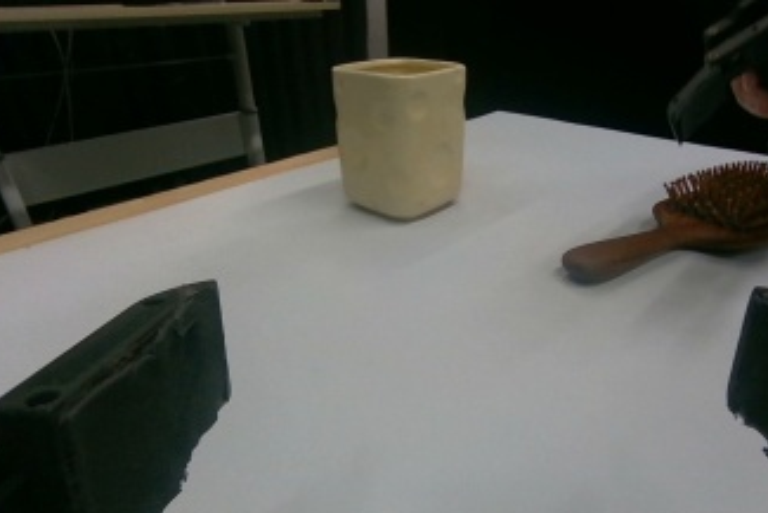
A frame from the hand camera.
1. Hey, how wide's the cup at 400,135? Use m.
Something like 0.100 m.
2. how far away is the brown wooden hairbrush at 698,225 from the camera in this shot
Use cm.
Approximately 36.4 cm.
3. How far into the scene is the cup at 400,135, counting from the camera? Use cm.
Depth: 36.6 cm.
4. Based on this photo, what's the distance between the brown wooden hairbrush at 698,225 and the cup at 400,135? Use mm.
It's about 222 mm.
